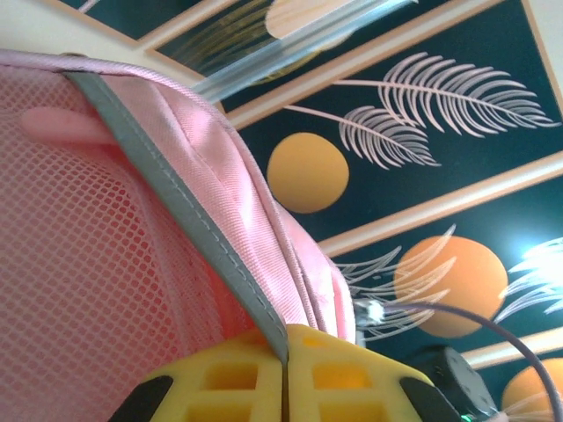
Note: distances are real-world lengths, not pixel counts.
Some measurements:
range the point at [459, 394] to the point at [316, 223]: 0.529 meters
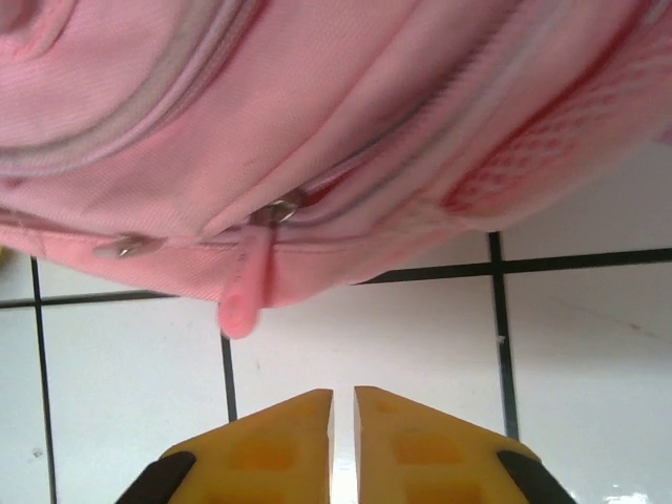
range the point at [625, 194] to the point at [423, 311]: 0.067 meters
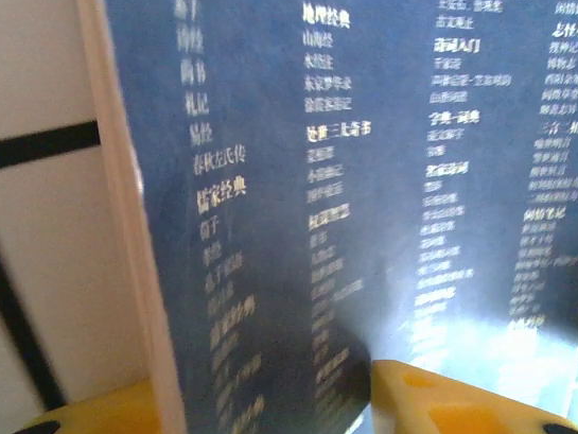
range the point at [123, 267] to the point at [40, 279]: 0.013 meters
